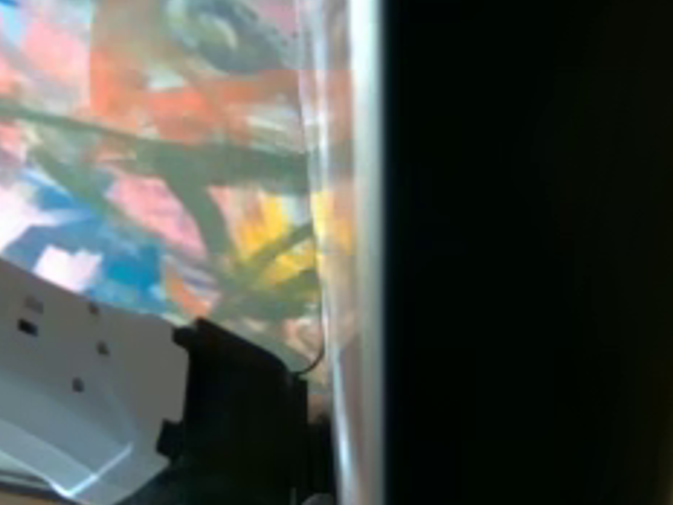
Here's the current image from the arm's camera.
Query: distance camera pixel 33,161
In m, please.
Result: 1.177 m
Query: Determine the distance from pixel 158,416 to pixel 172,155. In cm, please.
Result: 83.2 cm
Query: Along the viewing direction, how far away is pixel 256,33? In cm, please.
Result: 97.8 cm
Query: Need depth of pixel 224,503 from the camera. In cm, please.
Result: 36.1 cm
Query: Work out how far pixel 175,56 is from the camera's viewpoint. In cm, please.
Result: 101.5 cm
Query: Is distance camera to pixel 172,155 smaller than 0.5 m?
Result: no
